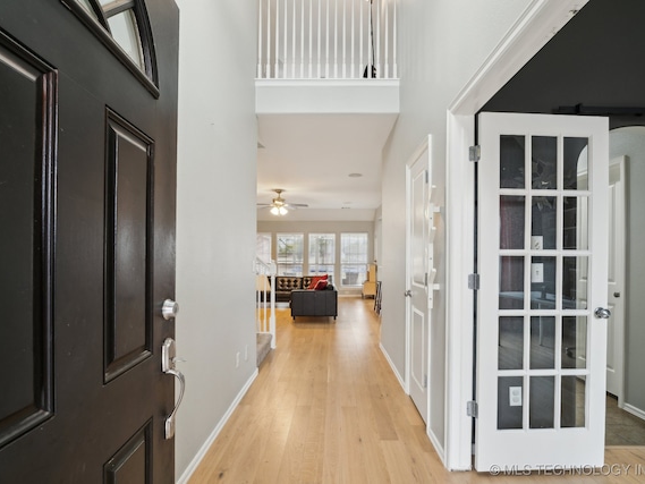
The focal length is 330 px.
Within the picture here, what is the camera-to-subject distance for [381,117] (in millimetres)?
3589

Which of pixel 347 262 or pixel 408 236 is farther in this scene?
pixel 347 262

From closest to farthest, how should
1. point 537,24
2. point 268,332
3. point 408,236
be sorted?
point 537,24, point 408,236, point 268,332

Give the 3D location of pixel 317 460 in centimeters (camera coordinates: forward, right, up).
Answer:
(208, -3, -136)

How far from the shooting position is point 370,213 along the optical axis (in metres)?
10.8

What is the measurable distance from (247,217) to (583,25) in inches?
112

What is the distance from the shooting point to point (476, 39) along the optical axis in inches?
64.2

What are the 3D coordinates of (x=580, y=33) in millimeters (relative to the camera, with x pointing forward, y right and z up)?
(2074, 1651, 1330)

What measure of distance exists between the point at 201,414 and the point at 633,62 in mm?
3648

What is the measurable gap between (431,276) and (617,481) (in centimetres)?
152

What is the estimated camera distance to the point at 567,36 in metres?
2.05

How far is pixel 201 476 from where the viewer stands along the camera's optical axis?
6.33 feet

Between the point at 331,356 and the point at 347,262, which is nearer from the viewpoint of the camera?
the point at 331,356

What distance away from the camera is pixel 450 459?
192cm

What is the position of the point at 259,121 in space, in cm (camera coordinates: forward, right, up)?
(371, -70, 133)

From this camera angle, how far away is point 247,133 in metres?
3.23

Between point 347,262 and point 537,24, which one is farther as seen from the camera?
point 347,262

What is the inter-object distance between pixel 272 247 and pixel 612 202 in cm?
922

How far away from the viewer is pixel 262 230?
11.1 meters

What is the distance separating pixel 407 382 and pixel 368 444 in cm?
92

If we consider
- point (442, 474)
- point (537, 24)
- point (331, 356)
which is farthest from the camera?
point (331, 356)

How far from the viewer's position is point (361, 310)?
8.00m

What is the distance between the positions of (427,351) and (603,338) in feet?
3.39
